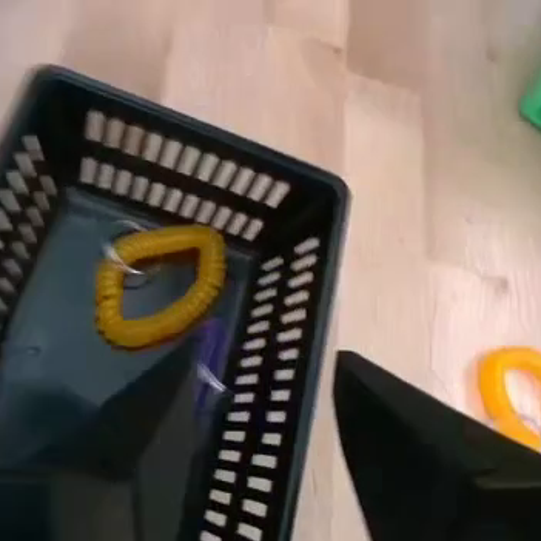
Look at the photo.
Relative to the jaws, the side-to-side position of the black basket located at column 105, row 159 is 50 mm to the left.
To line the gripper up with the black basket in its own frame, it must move 36 mm up.
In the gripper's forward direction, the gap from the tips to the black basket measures 90 mm.
